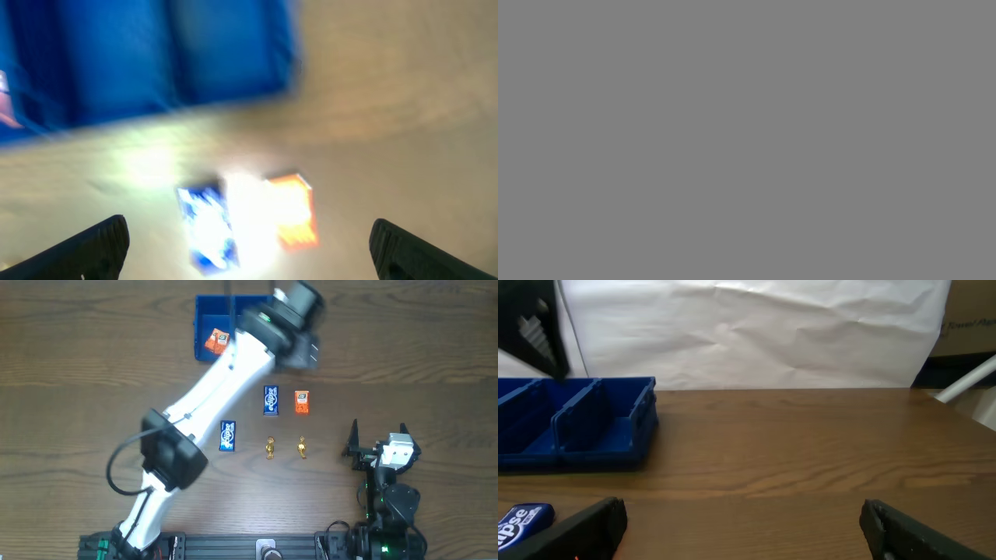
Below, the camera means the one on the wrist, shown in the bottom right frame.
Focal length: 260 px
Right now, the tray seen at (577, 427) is 14.2in from the gripper tips.
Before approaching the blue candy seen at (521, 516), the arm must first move 9.2in left and 5.4in down.
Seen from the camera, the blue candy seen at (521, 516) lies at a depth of 10.3in.
